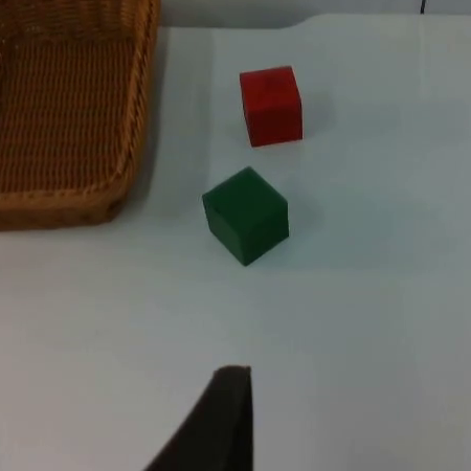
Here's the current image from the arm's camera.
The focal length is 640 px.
Operator: How broad is the red cube at x=271, y=96, in inches?
Robot: 2.0 inches
